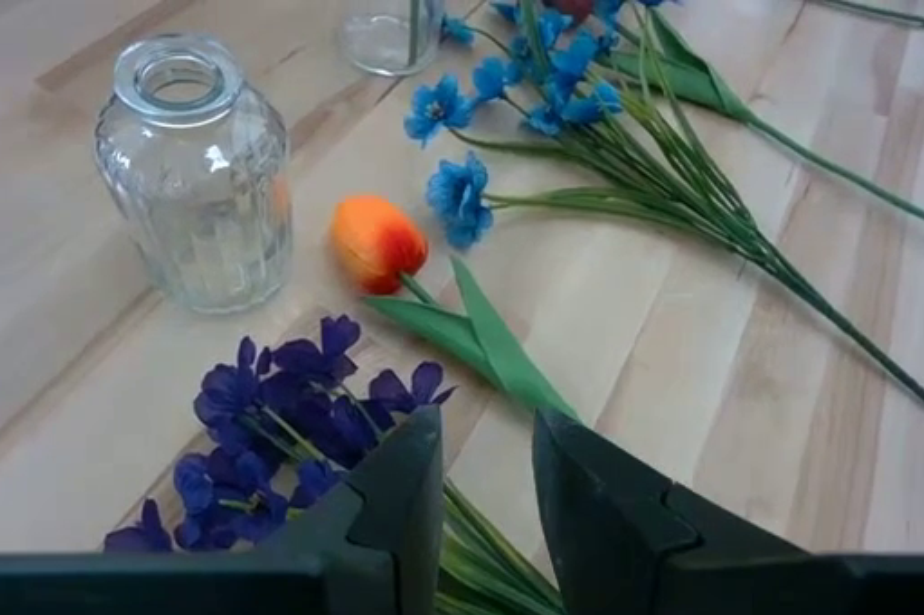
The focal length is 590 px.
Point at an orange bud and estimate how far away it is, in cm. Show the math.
Location: (378, 237)
Opposite edges: (338, 206), (404, 272)
Size in pixels = √((404 − 338)² + (272 − 206)²) = 93 px
Actual size ≈ 4.0 cm
Depth = focal length × actual size ÷ size in pixels = 590 × 4.0 ÷ 93 = 25.4 cm
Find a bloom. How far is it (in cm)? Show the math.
Location: (454, 192)
Opposite edges: (445, 162), (482, 236)
Size in pixels = √((482 − 445)² + (236 − 162)²) = 83 px
Actual size ≈ 3.8 cm
Depth = focal length × actual size ÷ size in pixels = 590 × 3.8 ÷ 83 = 27.0 cm
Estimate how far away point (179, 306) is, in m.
0.237
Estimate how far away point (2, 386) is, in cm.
21.1
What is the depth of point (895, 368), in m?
0.290
